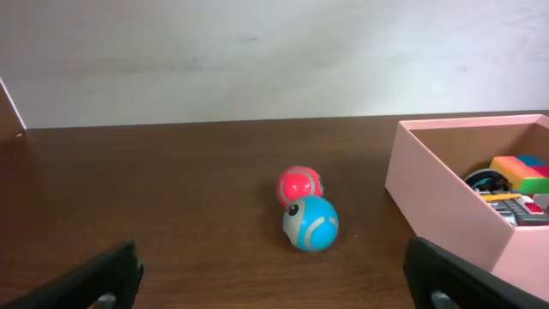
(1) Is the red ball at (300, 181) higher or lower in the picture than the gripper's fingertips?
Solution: higher
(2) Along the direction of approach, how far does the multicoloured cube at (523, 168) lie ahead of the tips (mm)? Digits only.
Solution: 230
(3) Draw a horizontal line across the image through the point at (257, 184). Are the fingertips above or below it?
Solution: below
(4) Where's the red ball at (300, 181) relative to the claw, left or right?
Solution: right
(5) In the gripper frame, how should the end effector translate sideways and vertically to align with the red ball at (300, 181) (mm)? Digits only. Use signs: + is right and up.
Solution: +30, -101
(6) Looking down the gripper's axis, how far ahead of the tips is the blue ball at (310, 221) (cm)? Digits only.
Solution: 14.7
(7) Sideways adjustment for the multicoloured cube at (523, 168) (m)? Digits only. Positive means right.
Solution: +0.308
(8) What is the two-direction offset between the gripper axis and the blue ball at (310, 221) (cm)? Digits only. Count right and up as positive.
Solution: +3.5, -10.8
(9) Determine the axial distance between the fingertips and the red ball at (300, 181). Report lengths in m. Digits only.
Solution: 0.212
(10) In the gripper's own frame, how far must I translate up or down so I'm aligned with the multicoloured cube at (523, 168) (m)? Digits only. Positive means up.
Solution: -0.093
